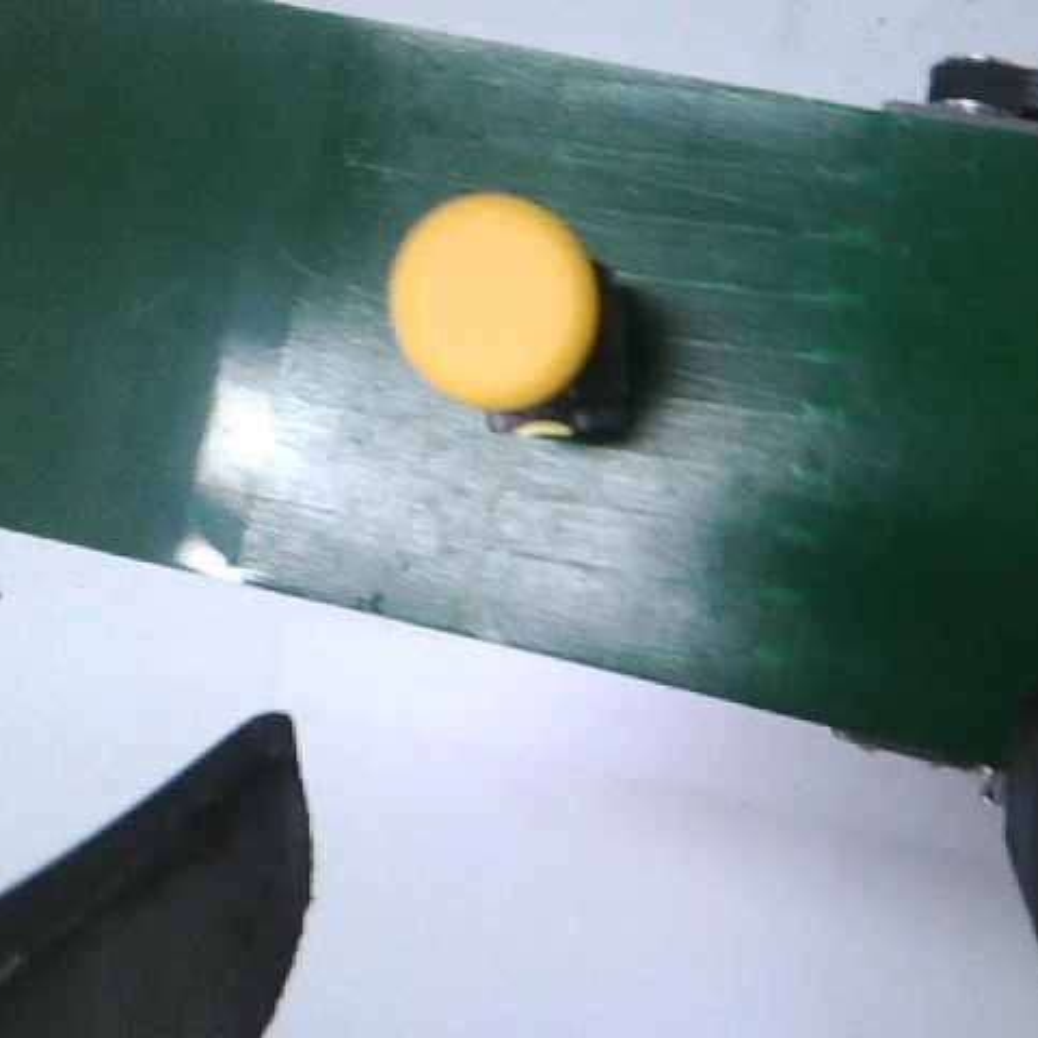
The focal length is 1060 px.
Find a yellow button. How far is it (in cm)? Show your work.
Position in the image: (494, 282)
Opposite edges: (494, 193), (494, 409)
Size in pixels = 409 - 193 = 216 px
Actual size ≈ 3.8 cm
Depth = focal length × actual size / size in pixels = 1060 × 3.8 / 216 = 18.6 cm
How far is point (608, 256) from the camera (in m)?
0.267
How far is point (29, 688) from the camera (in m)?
0.359
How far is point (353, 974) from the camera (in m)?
0.345
